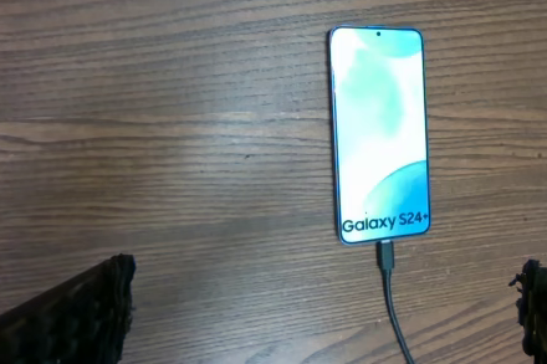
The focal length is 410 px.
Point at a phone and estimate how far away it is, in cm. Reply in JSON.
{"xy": [377, 71], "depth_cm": 29.6}
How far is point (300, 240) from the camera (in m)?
0.287
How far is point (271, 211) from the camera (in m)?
0.280
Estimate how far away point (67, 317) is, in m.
0.073
